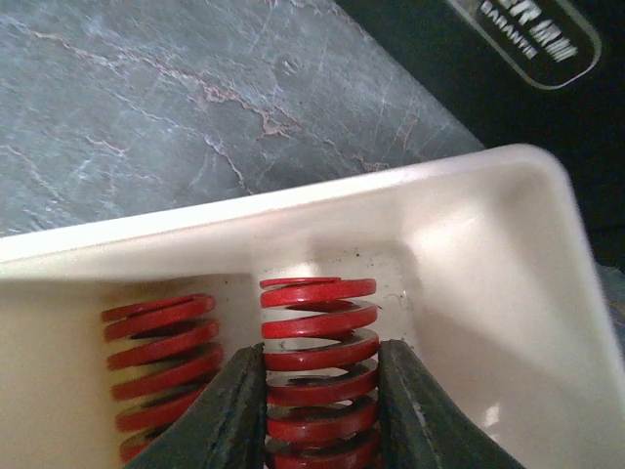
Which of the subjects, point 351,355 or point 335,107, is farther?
point 335,107

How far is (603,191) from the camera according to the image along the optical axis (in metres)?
0.11

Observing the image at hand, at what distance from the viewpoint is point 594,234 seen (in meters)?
0.13

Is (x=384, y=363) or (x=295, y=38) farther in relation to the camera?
(x=295, y=38)

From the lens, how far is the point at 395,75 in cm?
14.4

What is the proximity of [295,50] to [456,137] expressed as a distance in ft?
0.23

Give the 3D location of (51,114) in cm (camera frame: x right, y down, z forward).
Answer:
(-8.6, -3.9, 12.5)

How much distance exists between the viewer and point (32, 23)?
5.07 inches

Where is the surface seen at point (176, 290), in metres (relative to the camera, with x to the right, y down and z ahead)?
(-0.041, 0.018, 0.116)

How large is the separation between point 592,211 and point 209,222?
0.420 ft

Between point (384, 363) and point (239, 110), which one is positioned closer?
point (384, 363)

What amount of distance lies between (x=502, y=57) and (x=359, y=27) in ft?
0.20

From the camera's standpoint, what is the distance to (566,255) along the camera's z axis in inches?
2.61

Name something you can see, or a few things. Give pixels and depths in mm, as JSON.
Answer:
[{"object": "large red spring", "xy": [317, 298], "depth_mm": 89}, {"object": "white bin", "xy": [293, 201], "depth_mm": 61}]

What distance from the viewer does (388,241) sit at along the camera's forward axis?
0.13 m

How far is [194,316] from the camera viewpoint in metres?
0.10

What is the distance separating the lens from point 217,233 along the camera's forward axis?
0.07 metres

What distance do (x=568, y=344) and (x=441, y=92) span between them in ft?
0.32
